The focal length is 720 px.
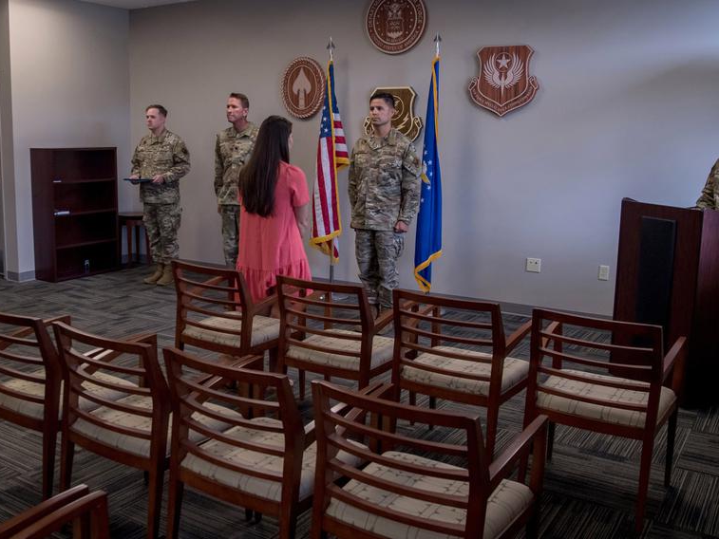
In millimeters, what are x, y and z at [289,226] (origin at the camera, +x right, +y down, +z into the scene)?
(-387, -238, 3972)

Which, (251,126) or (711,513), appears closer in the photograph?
(711,513)

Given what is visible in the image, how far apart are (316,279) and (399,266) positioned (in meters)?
0.94

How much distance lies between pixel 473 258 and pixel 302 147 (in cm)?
201

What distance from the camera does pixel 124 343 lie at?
222cm

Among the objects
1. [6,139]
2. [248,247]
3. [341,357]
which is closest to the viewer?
[341,357]

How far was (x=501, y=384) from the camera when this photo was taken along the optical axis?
2908 millimetres

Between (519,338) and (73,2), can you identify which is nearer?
(519,338)

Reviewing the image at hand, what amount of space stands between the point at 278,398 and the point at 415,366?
3.67ft

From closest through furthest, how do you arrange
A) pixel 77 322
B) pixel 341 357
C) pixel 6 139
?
pixel 341 357 → pixel 77 322 → pixel 6 139

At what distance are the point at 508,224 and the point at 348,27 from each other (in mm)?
2301

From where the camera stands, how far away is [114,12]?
303 inches

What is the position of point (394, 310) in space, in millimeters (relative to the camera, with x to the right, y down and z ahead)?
(145, 171, 2997)

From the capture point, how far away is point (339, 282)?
22.5 ft

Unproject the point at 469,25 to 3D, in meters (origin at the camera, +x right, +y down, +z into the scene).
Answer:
(0.90, -2.01, 5.96)

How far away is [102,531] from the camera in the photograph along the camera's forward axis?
1483 mm

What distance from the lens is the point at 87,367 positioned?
103 inches

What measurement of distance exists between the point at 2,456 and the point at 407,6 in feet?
15.6

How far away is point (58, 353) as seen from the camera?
2564 mm

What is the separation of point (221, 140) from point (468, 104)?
2.13 meters

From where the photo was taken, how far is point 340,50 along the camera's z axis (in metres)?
6.58

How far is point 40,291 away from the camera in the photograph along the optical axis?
6570 millimetres

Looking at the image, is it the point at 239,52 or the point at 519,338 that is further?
the point at 239,52
